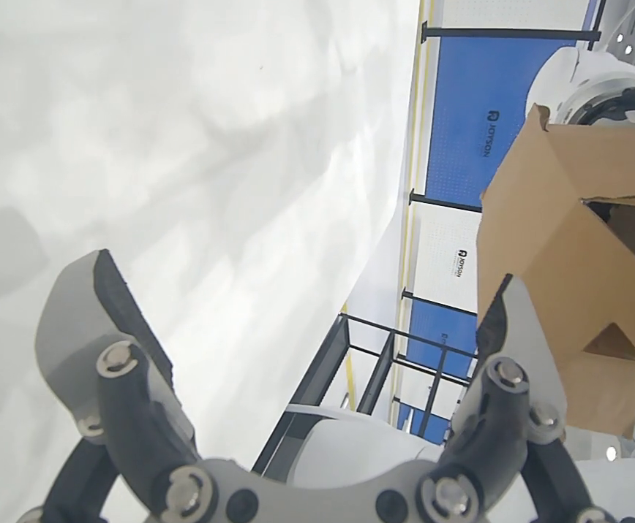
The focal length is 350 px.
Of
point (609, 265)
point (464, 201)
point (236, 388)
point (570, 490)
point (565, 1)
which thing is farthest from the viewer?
point (464, 201)

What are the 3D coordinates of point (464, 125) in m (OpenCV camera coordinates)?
(1.244, -1.151, 2.905)

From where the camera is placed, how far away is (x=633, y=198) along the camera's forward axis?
4.63 inches

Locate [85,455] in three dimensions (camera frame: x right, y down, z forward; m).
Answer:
(-0.049, 0.041, 0.072)

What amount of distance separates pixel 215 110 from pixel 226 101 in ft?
0.04

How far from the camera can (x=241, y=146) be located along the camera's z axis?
0.23m

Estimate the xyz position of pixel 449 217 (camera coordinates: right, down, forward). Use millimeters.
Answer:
(1322, -443, 3480)

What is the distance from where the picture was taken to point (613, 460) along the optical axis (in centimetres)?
41.5

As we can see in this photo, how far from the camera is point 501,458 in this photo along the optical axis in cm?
6.5

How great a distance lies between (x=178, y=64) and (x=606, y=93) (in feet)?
0.95

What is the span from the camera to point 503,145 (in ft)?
9.35

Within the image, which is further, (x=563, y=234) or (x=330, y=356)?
(x=330, y=356)

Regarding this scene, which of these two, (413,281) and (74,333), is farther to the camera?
(413,281)

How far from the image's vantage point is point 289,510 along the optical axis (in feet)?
0.19

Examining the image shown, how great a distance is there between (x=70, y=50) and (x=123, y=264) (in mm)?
93

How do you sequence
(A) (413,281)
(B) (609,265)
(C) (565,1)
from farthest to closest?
(A) (413,281) > (C) (565,1) > (B) (609,265)

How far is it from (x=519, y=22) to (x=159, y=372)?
313.8 cm

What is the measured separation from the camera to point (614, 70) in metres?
0.26

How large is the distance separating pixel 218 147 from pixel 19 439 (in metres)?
0.17

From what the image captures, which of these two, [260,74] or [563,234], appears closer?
[563,234]

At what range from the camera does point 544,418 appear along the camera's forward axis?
0.253ft

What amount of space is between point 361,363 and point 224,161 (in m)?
3.04

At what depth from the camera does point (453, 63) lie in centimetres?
266.4
